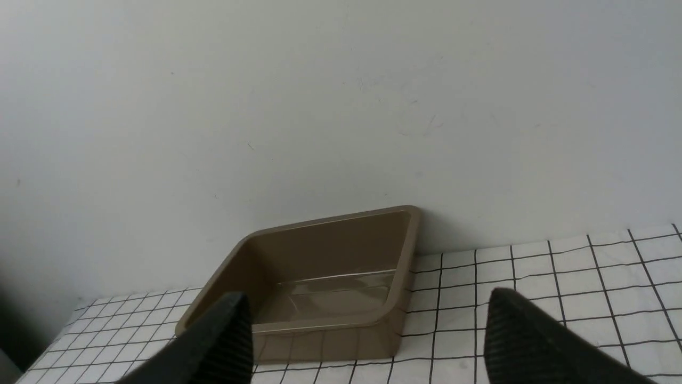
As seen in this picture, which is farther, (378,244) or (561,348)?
(378,244)

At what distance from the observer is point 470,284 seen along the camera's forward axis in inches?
25.99

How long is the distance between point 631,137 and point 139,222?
757 millimetres

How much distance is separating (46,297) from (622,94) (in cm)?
111.5

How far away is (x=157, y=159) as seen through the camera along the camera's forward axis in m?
0.76

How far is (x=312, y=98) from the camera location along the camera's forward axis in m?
0.64

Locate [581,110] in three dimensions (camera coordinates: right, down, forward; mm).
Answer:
(285, -103, 575)

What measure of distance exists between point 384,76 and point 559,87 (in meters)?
0.21

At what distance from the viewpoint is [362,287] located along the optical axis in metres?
0.72

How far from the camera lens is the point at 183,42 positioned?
64.5 cm

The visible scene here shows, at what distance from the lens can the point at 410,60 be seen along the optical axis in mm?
586

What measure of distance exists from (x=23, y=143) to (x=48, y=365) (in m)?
0.38

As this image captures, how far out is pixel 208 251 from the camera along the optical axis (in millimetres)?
848

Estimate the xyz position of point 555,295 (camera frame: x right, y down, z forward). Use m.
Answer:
(0.262, 0.120, 0.594)

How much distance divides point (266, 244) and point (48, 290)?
1.861 ft

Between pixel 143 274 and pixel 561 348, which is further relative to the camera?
pixel 143 274

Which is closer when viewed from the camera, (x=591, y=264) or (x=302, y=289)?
(x=591, y=264)

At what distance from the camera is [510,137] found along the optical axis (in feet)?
2.01

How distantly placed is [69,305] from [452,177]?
85.7 cm

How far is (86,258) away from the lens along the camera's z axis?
93.2 cm

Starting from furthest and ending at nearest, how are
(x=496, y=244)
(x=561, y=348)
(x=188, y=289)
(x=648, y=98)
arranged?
(x=188, y=289), (x=496, y=244), (x=648, y=98), (x=561, y=348)

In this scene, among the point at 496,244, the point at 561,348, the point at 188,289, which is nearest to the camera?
the point at 561,348

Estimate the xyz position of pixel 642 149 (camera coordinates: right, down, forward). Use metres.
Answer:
(0.364, -0.058, 0.586)
